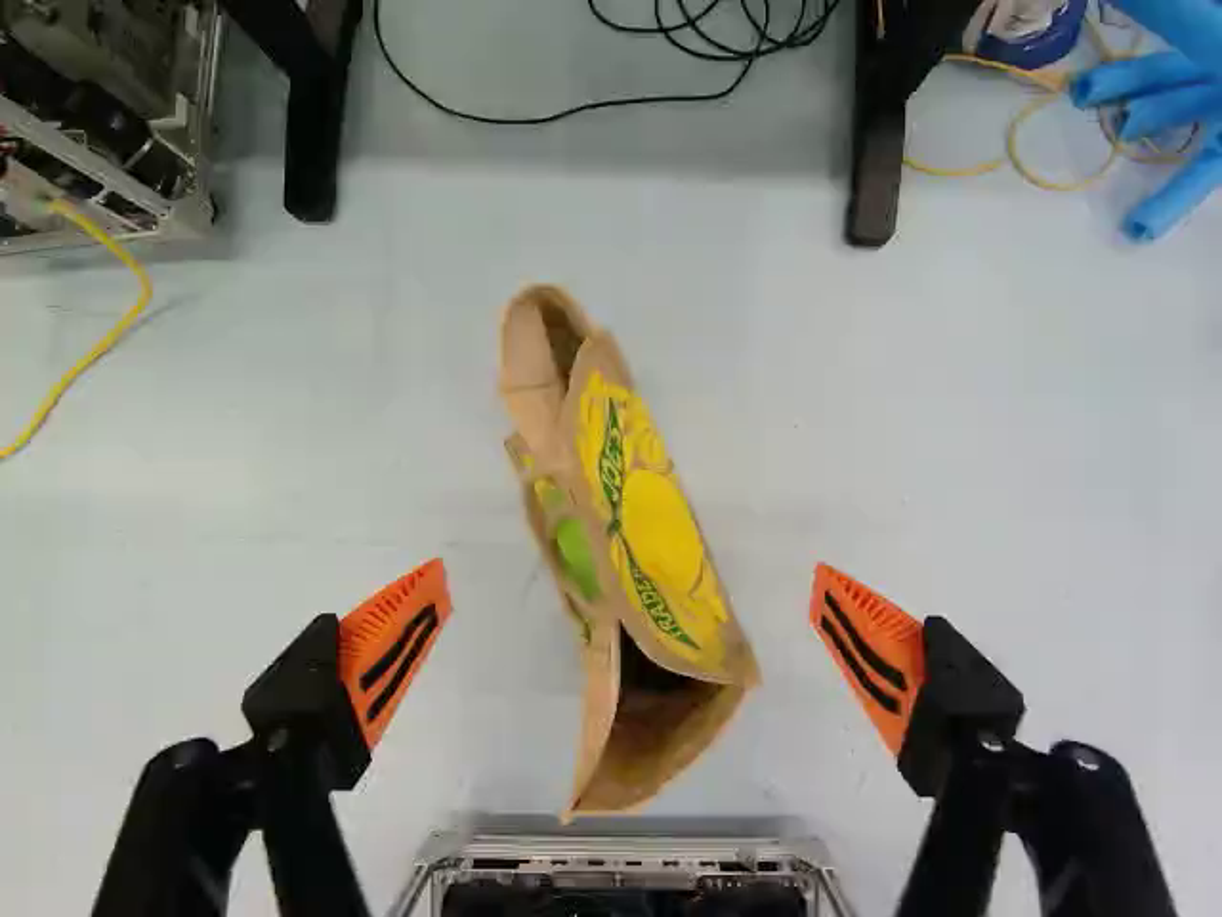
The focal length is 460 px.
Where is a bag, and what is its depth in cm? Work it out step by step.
Location: (638, 621)
Edges: (595, 327), (667, 780)
Size in the image = √((667 − 595)² + (780 − 327)²) = 459 px
True size ≈ 40.8 cm
Distance = focal length × true size / size in the image = 460 × 40.8 / 459 = 40.9 cm
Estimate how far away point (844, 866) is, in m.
0.69
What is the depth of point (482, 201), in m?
0.73
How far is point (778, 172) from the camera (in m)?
0.73
